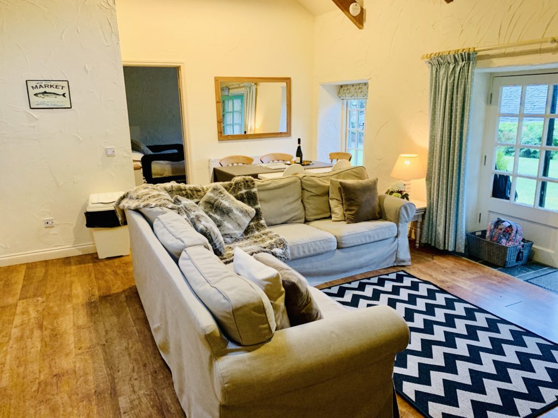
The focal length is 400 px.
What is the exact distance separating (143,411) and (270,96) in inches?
198

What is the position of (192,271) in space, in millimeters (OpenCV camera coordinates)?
(-392, 283, 1832)

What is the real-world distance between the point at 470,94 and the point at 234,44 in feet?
11.1

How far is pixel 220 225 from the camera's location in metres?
3.19

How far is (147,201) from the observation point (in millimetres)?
2863

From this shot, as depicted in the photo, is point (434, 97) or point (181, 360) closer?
point (181, 360)

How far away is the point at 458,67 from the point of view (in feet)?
12.6

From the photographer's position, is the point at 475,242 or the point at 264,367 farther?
the point at 475,242

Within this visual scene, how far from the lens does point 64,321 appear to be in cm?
297

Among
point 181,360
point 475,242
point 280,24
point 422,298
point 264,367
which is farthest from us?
point 280,24

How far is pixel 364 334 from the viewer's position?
163cm

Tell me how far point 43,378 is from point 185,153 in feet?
13.0

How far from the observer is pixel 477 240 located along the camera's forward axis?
4047 mm

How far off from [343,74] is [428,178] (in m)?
2.25

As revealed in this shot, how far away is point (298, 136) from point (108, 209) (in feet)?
11.4

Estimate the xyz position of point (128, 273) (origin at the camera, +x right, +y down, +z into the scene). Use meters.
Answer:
(-1.43, 0.61, 3.84)

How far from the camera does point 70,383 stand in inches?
90.4

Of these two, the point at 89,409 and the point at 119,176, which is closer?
the point at 89,409

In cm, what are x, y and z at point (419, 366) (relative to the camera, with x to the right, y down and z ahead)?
(83, 93, 239)

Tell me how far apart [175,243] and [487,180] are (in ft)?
11.2

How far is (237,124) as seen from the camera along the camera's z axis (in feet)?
19.9

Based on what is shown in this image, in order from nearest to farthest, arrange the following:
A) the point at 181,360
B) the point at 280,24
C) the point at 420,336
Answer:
the point at 181,360, the point at 420,336, the point at 280,24

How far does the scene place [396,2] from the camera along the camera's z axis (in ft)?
15.3
